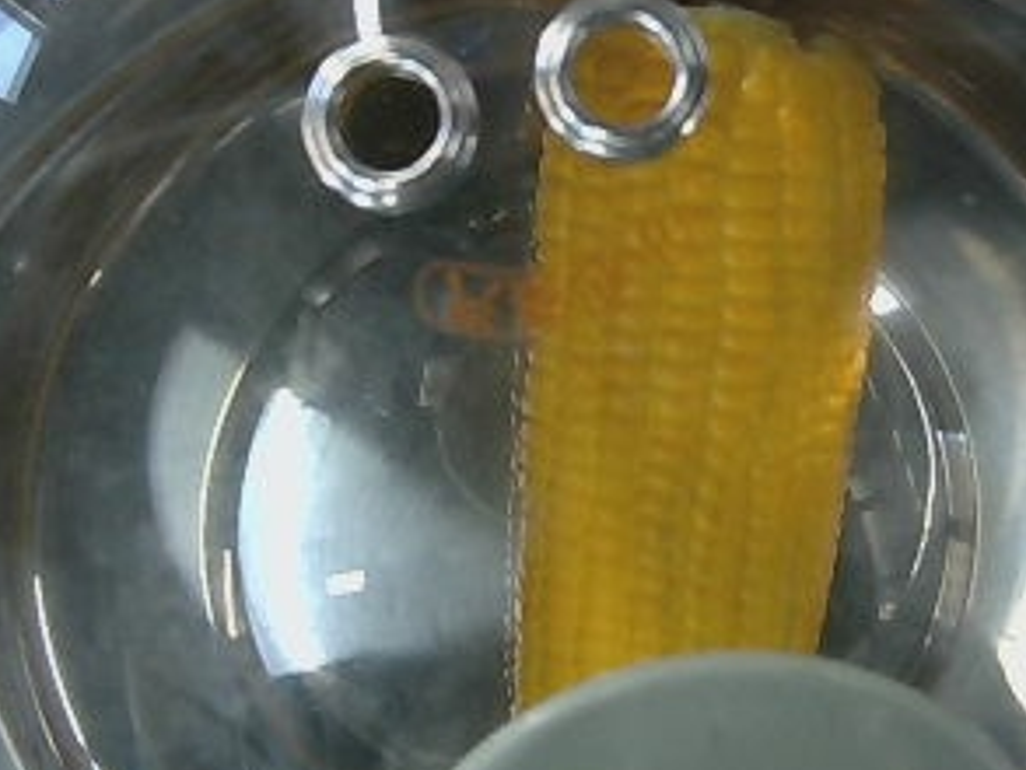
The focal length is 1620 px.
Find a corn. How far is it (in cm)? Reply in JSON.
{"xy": [702, 278], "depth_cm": 22.0}
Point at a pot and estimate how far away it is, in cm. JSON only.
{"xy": [64, 586], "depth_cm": 22.9}
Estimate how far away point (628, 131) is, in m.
0.215
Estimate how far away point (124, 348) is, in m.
0.219
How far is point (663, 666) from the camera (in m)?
0.155
